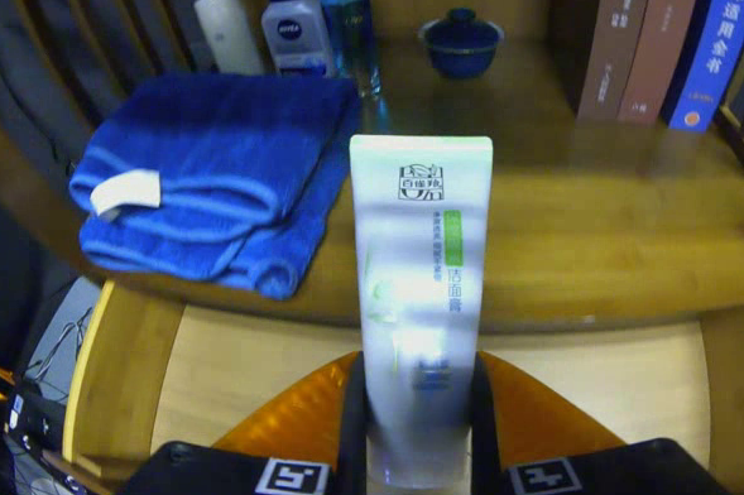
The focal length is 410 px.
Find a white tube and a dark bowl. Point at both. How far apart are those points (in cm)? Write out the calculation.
White tube: pixel (421, 177), depth ≈ 10.6 cm
Dark bowl: pixel (460, 42), depth ≈ 32.2 cm
Offset across the image ≈ 14.6 cm
Depth offset = 32.2 - 10.6 = 21.6 cm
Distance = sqrt(offset across the image^2 + depth offset^2) = sqrt(14.6^2 + 21.6^2) = 26.1 cm
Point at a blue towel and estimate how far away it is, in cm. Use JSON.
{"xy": [225, 246], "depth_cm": 21.8}
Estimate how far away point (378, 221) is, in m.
0.109
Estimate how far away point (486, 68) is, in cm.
35.7
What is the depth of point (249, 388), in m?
0.296
